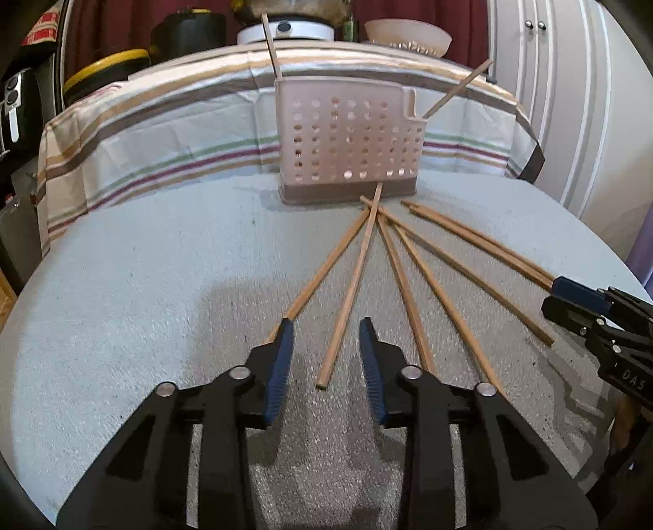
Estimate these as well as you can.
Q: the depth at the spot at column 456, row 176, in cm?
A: 40 cm.
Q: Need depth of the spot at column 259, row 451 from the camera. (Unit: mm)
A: 95 mm.
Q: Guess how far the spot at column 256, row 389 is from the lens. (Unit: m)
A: 0.07 m.
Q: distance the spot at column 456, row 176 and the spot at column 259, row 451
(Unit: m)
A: 0.48 m.
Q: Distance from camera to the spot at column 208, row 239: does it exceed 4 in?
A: Yes.
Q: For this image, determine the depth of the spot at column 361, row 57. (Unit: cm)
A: 35 cm.
